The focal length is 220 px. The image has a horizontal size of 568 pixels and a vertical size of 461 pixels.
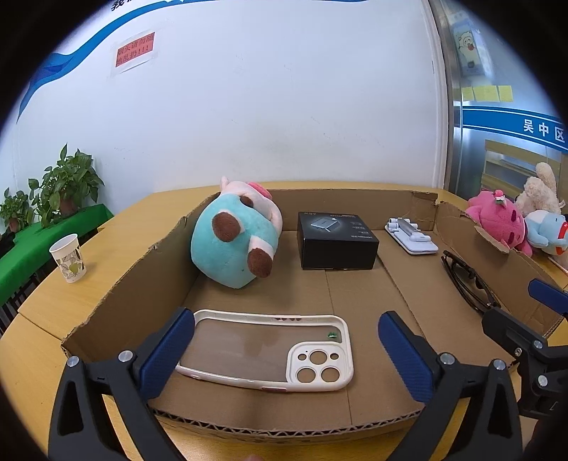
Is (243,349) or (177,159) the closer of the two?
(243,349)

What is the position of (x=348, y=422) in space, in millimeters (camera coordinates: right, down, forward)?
(45, 124, 111)

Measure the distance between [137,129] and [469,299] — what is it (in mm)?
1179

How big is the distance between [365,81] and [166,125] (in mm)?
836

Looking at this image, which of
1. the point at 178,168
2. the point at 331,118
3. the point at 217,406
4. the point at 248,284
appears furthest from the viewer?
the point at 178,168

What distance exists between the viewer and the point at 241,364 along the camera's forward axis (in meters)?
0.161

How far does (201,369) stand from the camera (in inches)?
6.01

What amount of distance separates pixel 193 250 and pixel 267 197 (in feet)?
0.479

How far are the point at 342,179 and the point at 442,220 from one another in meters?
0.548

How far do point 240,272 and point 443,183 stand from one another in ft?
3.544

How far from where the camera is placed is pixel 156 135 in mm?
727

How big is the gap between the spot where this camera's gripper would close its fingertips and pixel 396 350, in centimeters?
7.2

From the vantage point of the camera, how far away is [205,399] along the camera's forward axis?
0.128 m

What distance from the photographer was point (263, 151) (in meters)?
0.793

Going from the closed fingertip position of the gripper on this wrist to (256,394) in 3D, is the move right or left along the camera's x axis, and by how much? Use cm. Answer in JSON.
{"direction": "left", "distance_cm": 2.2}

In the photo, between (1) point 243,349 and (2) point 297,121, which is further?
(2) point 297,121

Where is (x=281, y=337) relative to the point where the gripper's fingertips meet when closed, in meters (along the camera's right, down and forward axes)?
(-0.003, 0.049, 0.058)

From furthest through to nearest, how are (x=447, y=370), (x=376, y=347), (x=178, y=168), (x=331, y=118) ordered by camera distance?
(x=178, y=168) → (x=331, y=118) → (x=376, y=347) → (x=447, y=370)

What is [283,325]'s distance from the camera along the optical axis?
0.201 m

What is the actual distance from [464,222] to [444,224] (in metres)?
0.062

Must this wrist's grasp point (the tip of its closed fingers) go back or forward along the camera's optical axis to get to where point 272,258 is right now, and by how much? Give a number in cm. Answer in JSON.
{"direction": "forward", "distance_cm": 7.4}

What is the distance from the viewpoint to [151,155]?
0.768 m

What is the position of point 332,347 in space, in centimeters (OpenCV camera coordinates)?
(4.1, 8.8, 17.3)

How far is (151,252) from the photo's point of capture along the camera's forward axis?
0.174m

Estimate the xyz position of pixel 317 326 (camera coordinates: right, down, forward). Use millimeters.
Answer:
(32, 77, 199)

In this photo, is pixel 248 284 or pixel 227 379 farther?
pixel 248 284

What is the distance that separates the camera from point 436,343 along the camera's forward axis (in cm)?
15.9
